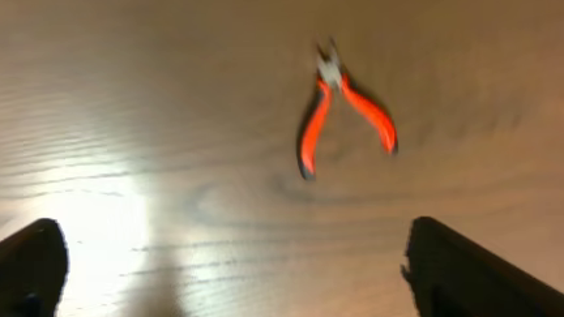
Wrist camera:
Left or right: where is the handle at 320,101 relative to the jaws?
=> right
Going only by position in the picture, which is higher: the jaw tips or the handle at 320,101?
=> the handle at 320,101
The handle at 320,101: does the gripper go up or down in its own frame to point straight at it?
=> down
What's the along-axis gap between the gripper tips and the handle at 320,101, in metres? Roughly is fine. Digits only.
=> 0.23
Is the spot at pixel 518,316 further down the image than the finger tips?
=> yes
